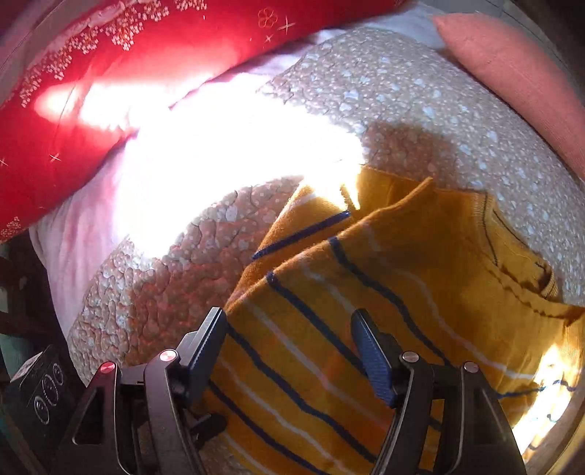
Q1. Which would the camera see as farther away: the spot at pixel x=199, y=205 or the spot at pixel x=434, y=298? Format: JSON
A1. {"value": "spot at pixel x=199, y=205"}

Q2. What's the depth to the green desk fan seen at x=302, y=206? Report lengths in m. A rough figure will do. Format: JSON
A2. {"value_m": null}

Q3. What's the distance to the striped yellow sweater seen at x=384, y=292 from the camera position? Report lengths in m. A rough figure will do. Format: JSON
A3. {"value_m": 0.14}

